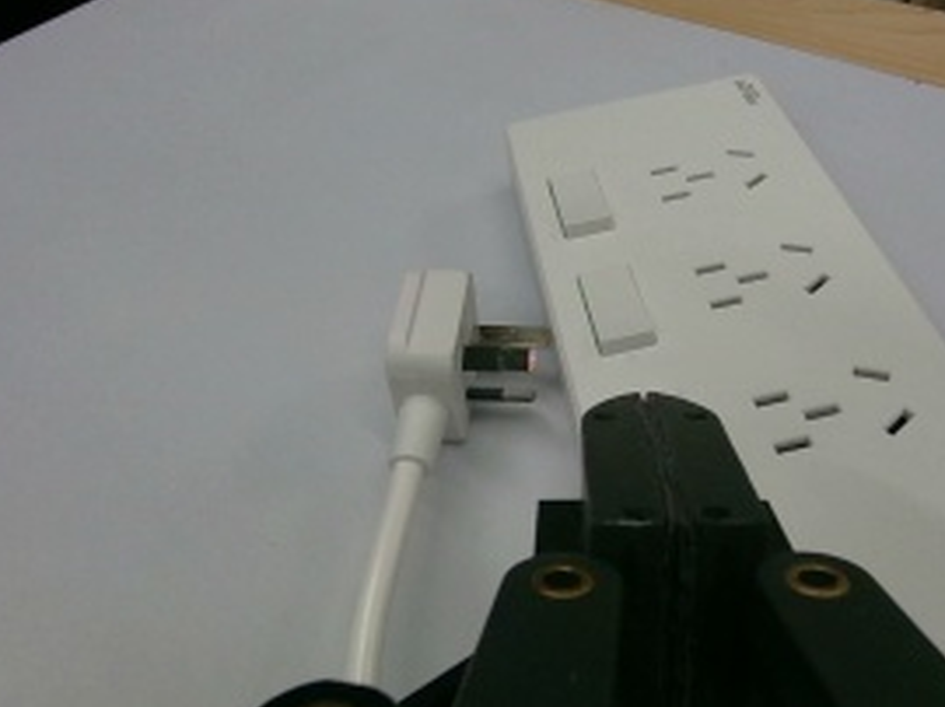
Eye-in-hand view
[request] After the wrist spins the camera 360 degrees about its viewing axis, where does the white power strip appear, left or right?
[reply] Right.
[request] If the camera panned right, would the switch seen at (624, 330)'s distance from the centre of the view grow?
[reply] No.
